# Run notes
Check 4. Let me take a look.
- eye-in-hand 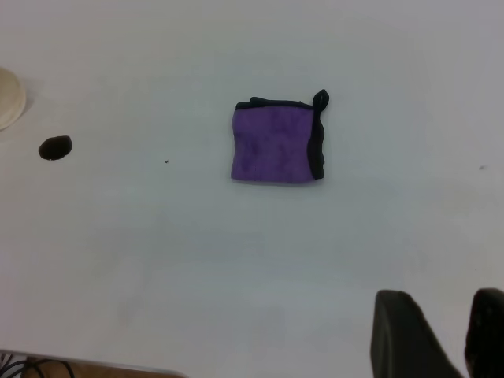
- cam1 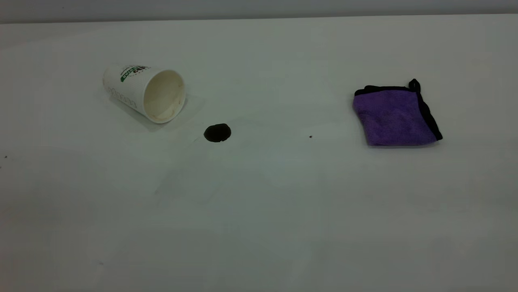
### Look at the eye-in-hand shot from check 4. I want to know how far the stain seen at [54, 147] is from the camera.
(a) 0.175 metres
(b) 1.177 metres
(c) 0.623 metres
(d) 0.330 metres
c

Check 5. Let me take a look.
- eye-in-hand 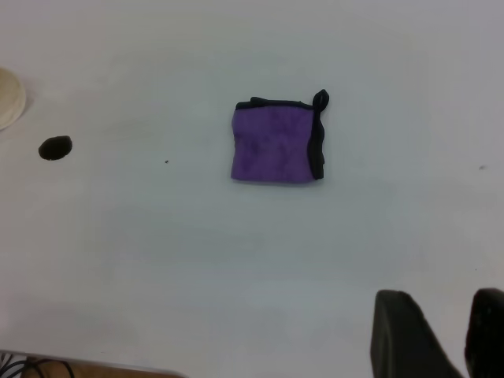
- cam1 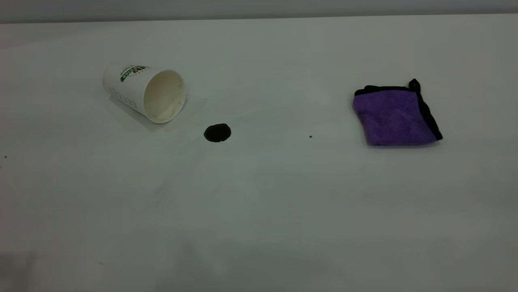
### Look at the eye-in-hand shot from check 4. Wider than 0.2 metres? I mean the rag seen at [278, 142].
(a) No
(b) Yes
a

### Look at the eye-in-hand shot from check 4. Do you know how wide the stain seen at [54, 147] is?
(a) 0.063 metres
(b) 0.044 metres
b

